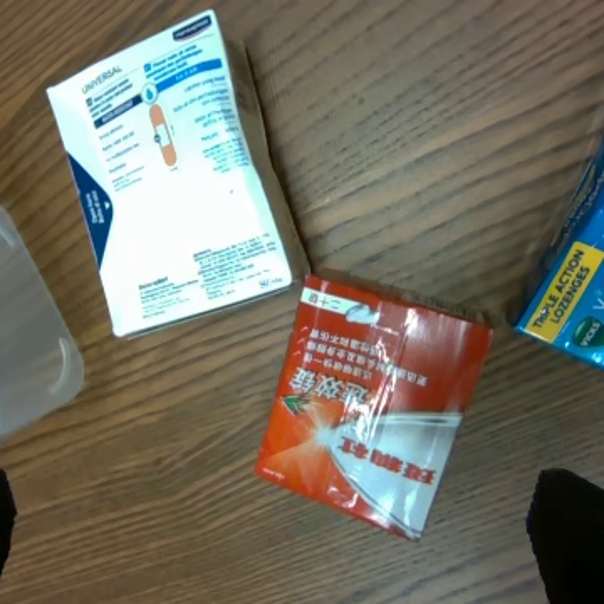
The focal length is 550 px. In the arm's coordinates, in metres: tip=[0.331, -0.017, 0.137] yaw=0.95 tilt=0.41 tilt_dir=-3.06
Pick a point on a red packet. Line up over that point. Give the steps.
Red packet: at (386, 358)
Where the gripper would land: (348, 357)
Gap right in the image ≈ 0.014 m
Gap up in the image ≈ 0.000 m
Image right, in the arm's axes = (cos(yaw), sin(yaw)) = (cos(0.95), sin(0.95)) = (0.582, 0.813)
Image up, in the arm's axes = (-sin(yaw), cos(yaw)) = (-0.813, 0.582)
Move = gap right × image right + gap up × image up = 0.014 × (0.582, 0.813) + 0.000 × (-0.813, 0.582) = (0.008, 0.011) m
Target = tip + move = (0.331, -0.017) + (0.008, 0.011) = (0.339, -0.006) m
Length of the move = √(0.008² + 0.011²) = 0.014 m
Lined up before moving (within 0.02 m)? 0.014 < 0.02, so yes
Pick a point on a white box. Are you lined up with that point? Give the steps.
White box: at (198, 252)
Where the gripper would land: (348, 357)
Gap right in the image ≈ -0.057 m
Gap up in the image ≈ 0.039 m
Image right, in the arm's axes = (cos(yaw), sin(yaw)) = (cos(0.95), sin(0.95)) = (0.582, 0.813)
Image up, in the arm's axes = (-sin(yaw), cos(yaw)) = (-0.813, 0.582)
Move = gap right × image right + gap up × image up = -0.057 × (0.582, 0.813) + 0.039 × (-0.813, 0.582) = (-0.065, -0.024) m
Target = tip + move = (0.331, -0.017) + (-0.065, -0.024) = (0.266, -0.041) m
Length of the move = √((-0.065)² + (-0.024)²) = 0.069 m
Lined up (within 0.02 m)? 0.069 ≥ 0.02, so no
